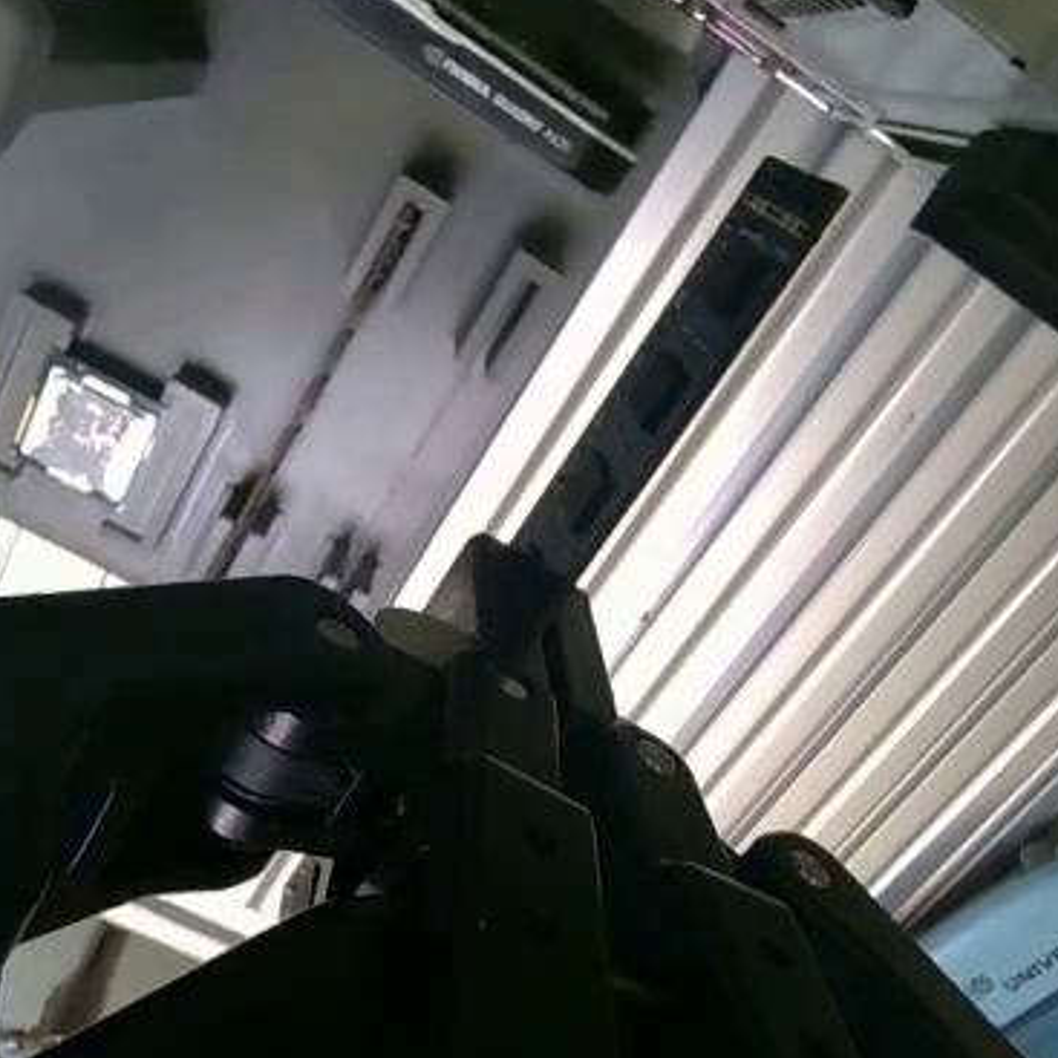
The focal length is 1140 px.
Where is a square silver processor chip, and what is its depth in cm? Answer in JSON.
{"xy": [87, 430], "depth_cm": 33.4}
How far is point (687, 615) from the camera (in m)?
0.379
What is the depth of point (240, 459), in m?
0.347
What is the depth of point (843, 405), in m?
0.344
